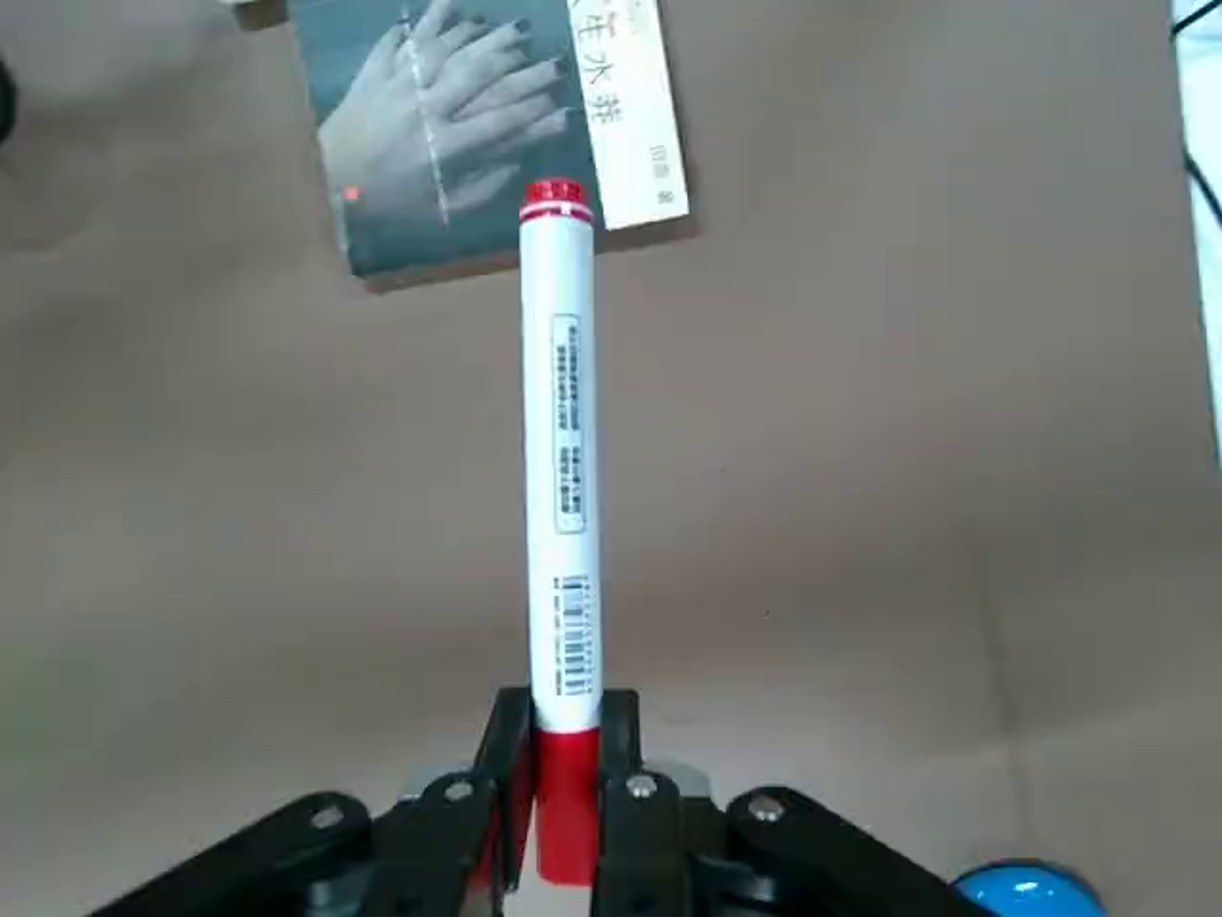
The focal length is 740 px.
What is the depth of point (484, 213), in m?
0.442
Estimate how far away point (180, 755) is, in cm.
52.7
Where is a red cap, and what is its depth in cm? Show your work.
Position in the image: (566, 816)
Opposite edges: (568, 734), (568, 883)
Size in pixels = 883 - 734 = 149 px
Actual size ≈ 3.0 cm
Depth = focal length * actual size / size in pixels = 740 * 3.0 / 149 = 14.9 cm
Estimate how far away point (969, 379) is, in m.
0.465
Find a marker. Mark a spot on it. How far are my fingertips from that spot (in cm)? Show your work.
Where the fingertips would meet: pixel (573, 721), depth ≈ 15.6 cm
Marker: pixel (558, 220), depth ≈ 15.2 cm
Ahead = object depth - fingertip depth = 15.2 - 15.6 = -0.4 cm
Right of the fingertips ≈ -0.3 cm
Down from the fingertips ≈ -10.4 cm
Total distance = sqrt(ahead^2 + right^2 + down^2) = sqrt((-0.4)^2 + (-0.3)^2 + (-10.4)^2) = 10.4 cm
